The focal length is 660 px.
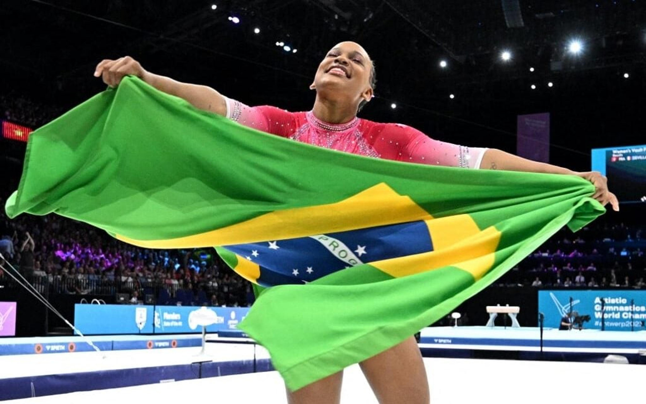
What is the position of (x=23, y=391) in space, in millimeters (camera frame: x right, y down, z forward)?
(-1974, 1249, 4344)

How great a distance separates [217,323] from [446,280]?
9208 millimetres

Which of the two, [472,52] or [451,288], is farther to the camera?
[472,52]

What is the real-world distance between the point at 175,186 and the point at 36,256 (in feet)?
37.0

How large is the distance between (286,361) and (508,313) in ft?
42.8

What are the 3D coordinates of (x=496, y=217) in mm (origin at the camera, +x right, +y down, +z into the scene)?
(504, 44, 1915)

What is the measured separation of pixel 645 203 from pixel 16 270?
45.9 ft

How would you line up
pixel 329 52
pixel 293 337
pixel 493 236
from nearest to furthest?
pixel 293 337 → pixel 493 236 → pixel 329 52

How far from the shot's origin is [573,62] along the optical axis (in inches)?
528

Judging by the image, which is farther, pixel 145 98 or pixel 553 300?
pixel 553 300

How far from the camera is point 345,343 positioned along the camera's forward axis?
1.43 metres

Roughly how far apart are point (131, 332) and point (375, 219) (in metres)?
7.99

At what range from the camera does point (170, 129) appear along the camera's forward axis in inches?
81.0

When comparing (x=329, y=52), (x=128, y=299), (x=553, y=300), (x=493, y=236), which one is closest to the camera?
(x=493, y=236)

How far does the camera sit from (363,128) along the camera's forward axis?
212 cm

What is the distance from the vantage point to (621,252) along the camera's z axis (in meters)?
16.2

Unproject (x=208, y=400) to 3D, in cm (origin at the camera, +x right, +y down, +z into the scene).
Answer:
(-57, 98, 325)

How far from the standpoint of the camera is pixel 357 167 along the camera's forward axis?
6.36 ft

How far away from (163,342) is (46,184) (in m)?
6.47

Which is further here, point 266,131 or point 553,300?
point 553,300

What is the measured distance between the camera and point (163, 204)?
81.4 inches

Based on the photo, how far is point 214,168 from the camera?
201 centimetres

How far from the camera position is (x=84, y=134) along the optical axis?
7.10 ft
